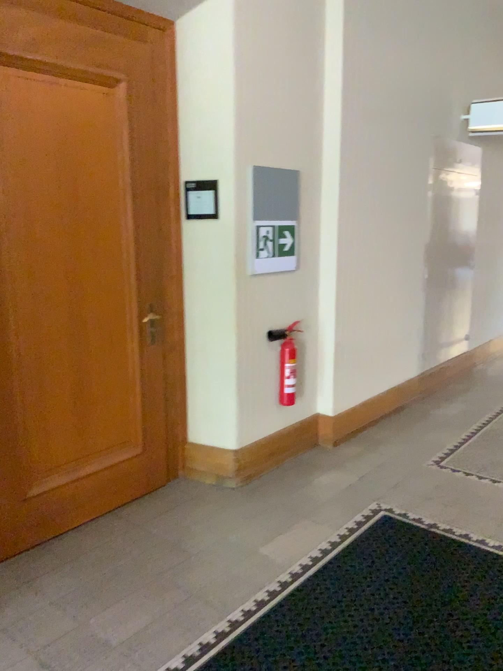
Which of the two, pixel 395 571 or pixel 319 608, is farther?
pixel 395 571

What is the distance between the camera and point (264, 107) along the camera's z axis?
3.17 metres

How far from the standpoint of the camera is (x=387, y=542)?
2.67 metres

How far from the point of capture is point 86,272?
2.73 m

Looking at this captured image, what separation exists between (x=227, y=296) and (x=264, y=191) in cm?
67

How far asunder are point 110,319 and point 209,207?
0.80 m

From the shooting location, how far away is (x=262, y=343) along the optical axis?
337 centimetres

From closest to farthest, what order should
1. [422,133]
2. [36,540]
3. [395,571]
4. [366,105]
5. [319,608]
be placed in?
[319,608] → [395,571] → [36,540] → [366,105] → [422,133]

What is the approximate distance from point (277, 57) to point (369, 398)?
8.14 feet

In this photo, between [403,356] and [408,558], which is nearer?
[408,558]

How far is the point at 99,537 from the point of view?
273 centimetres

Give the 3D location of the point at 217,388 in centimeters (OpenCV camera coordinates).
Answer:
(-19, 34, 321)

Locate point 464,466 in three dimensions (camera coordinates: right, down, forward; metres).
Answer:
(1.32, 0.86, 3.48)

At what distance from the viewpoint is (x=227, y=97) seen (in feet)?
9.53

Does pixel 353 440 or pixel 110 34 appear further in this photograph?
pixel 353 440

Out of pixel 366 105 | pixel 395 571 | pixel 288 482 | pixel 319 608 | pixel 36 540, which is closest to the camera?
pixel 319 608

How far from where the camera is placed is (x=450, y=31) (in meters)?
4.65

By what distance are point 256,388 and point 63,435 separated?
45.6 inches

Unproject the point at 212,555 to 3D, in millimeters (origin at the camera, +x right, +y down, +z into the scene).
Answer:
(-176, 1046, 2578)

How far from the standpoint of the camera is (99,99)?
8.85 feet

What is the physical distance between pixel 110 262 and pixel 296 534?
64.6 inches

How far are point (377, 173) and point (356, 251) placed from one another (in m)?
0.62

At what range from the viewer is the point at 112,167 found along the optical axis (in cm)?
279
